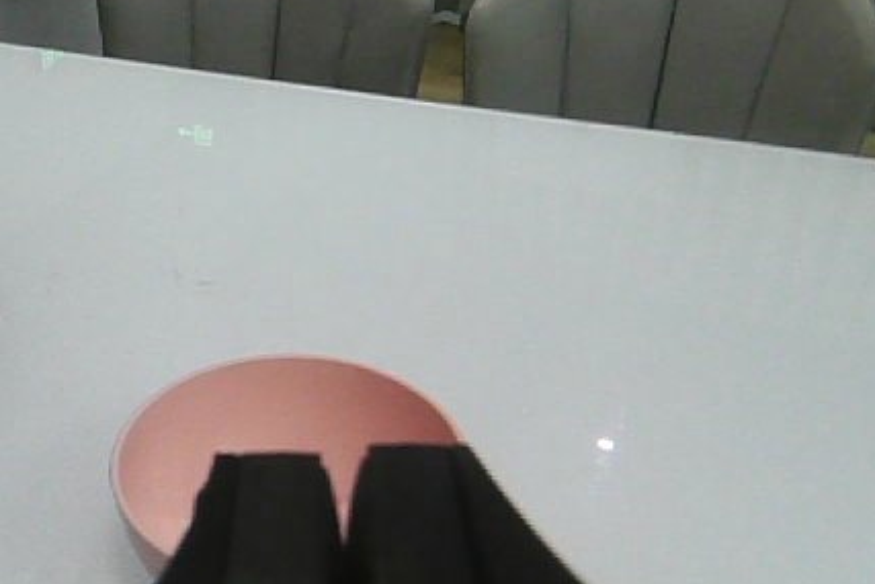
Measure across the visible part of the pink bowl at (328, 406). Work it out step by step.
Real span ≈ 13.7 cm
Edge pixels: (113, 488), (431, 403)
Span in pixels = √((431 - 113)² + (488 - 403)²) = 329 px
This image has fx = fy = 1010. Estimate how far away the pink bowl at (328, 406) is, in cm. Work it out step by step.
Distance = focal length · real span / span in pixels = 1010 · 13.7 / 329 = 42.1 cm
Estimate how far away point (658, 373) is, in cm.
54.9
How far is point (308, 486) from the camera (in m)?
0.103
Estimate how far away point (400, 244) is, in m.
0.678
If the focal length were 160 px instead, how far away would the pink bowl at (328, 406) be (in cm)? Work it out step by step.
Distance = focal length · real span / span in pixels = 160 · 13.7 / 329 = 6.7 cm
